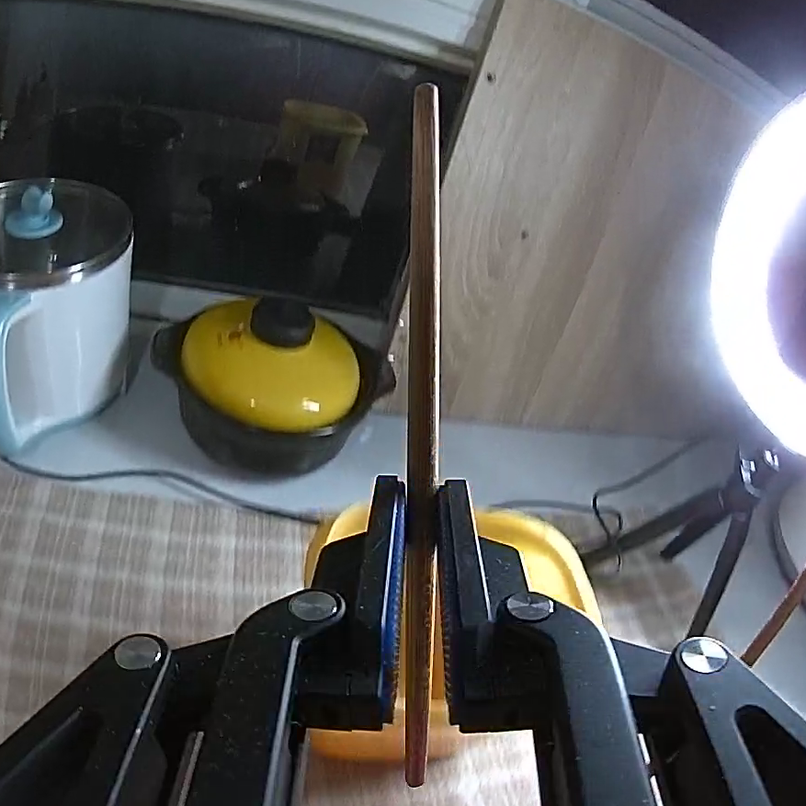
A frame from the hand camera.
If some code reports x(the rice cooker) > x(the yellow lid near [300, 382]) for this photo, which way across the image, left or right, does its x-axis run?
Answer: Left
Assuming the lens faces north, is the rice cooker west or east of the yellow lid?
Answer: West
